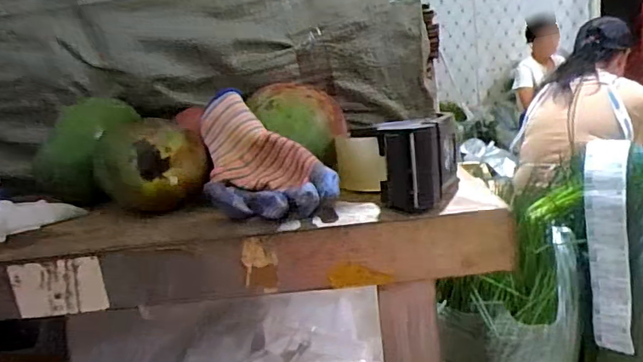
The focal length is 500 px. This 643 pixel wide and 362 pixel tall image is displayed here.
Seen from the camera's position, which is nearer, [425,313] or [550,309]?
[425,313]

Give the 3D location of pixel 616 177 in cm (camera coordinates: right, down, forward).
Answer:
(54.1, -0.7, 91.6)

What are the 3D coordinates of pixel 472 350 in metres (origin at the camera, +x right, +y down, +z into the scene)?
(0.271, 0.305, 0.896)

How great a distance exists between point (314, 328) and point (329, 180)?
48.3 cm

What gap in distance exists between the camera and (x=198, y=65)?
569 mm

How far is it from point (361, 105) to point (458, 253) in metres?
0.265

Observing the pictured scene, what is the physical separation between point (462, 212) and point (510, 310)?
0.588m

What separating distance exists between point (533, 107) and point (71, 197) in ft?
4.691

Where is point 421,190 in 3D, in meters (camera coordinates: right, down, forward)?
(0.072, 0.007, 0.357)

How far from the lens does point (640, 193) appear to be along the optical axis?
918mm

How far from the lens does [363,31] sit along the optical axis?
553 millimetres

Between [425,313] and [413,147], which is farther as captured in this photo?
[425,313]

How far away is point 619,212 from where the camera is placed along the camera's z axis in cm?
90.7

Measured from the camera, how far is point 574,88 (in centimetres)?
144.3

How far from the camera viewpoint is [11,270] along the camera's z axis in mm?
353

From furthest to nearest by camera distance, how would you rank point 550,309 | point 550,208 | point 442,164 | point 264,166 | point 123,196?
1. point 550,208
2. point 550,309
3. point 123,196
4. point 264,166
5. point 442,164

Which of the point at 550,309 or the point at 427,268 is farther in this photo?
the point at 550,309

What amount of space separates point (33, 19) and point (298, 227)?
462mm

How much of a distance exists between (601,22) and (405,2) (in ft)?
3.989

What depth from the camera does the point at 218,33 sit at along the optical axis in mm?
564

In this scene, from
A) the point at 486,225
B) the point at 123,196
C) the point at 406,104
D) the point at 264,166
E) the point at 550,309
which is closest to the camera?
the point at 486,225

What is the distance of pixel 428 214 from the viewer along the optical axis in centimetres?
35.6

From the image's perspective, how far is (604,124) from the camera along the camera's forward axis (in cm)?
136.2
